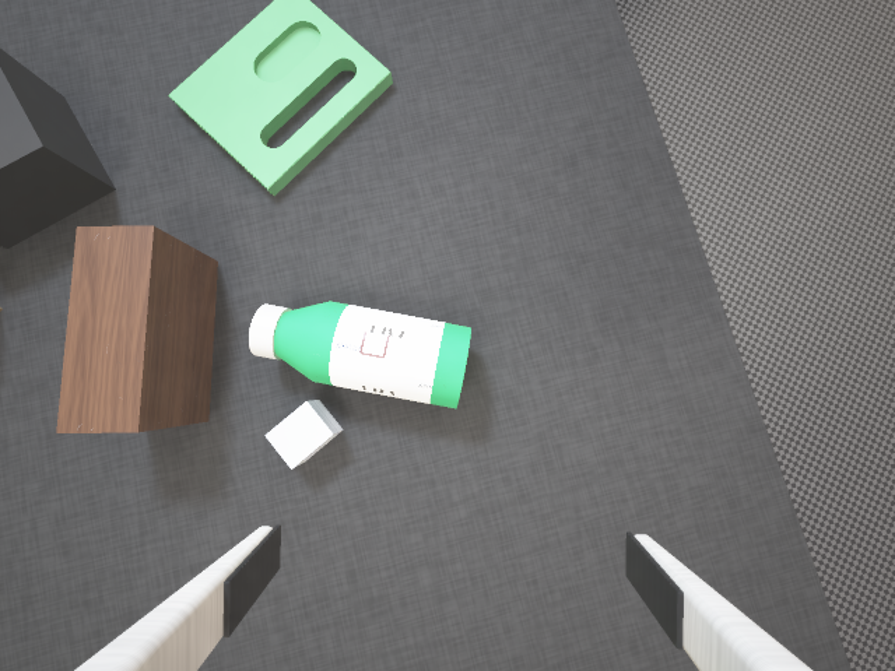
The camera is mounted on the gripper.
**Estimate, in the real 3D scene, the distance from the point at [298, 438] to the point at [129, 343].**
9.3 centimetres.

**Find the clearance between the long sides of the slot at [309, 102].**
1.7 centimetres.

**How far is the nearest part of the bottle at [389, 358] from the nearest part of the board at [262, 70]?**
7.8 centimetres.

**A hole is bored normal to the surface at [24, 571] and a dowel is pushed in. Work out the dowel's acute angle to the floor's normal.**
0 deg.

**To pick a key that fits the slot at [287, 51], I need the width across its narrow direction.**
2.4 centimetres.

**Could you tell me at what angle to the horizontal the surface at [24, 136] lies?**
0 deg.

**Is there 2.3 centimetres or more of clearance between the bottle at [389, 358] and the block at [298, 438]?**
No.

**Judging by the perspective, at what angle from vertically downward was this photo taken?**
7 deg.

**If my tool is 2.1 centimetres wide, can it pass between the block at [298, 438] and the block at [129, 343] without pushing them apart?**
Yes.

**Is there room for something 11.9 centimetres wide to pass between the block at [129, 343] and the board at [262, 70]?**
No.

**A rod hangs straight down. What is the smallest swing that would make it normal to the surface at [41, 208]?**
90 deg.

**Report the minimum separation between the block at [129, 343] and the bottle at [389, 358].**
3.7 centimetres.

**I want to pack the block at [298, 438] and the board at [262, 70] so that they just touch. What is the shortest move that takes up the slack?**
13.5 centimetres.

